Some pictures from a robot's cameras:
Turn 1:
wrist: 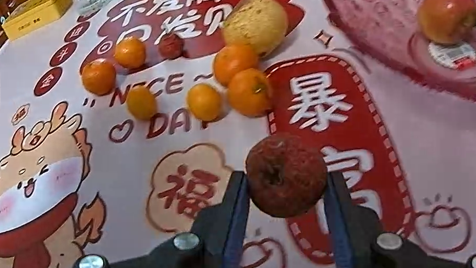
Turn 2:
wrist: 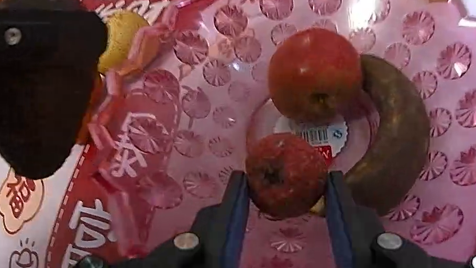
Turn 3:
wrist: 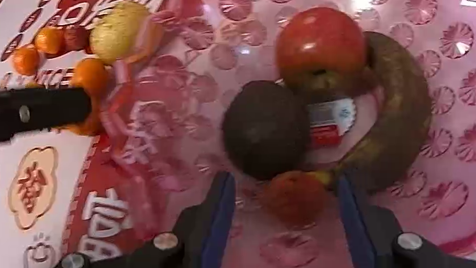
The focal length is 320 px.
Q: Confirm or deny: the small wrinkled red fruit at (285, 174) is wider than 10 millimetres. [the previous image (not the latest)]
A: yes
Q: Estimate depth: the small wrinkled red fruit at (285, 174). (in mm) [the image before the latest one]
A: 109 millimetres
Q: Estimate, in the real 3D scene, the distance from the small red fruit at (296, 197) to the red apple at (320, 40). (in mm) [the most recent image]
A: 100 millimetres
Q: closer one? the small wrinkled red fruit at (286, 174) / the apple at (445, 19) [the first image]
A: the small wrinkled red fruit
